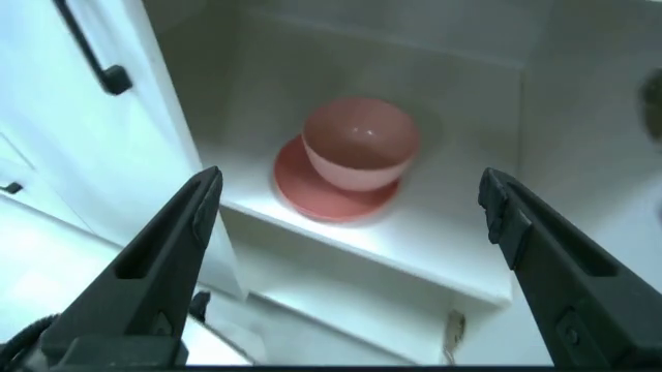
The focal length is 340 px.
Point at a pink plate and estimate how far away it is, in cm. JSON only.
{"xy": [323, 202], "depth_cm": 41.9}
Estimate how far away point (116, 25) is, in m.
0.257
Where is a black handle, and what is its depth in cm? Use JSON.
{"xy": [114, 79], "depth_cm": 29.0}
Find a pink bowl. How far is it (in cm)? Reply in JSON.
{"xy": [359, 135], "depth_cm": 47.1}
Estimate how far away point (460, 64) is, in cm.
62.5
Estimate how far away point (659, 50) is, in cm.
24.0
